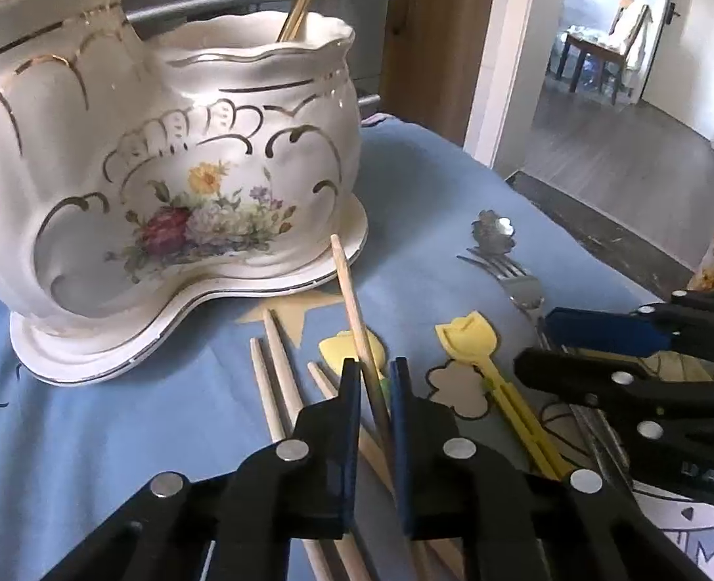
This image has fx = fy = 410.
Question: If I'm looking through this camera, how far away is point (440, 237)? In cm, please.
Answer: 23.0 centimeters

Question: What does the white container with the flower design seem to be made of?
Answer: It seems to be made of glazed ceramic or porcelain.

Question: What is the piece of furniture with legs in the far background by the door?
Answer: A wooden chair

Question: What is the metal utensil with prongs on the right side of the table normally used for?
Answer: It is normally used for picking up and eating food.

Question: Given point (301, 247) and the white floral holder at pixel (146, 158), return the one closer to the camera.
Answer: The white floral holder at pixel (146, 158)

